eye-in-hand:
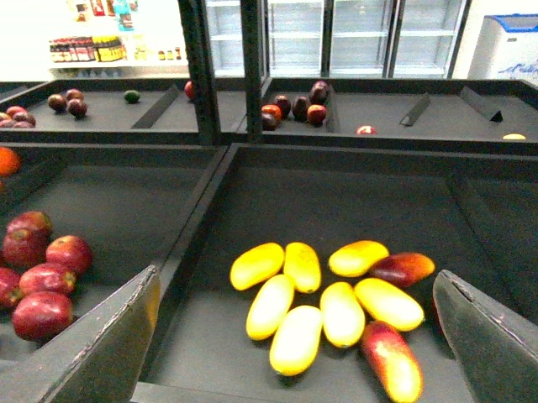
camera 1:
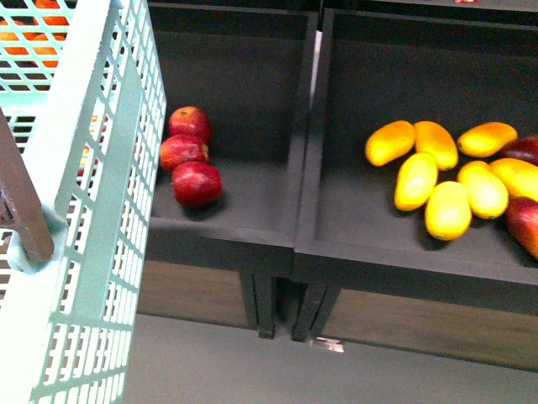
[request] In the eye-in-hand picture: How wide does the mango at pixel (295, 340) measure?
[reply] 6.7cm
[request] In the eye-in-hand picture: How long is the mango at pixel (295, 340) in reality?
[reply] 11.1cm
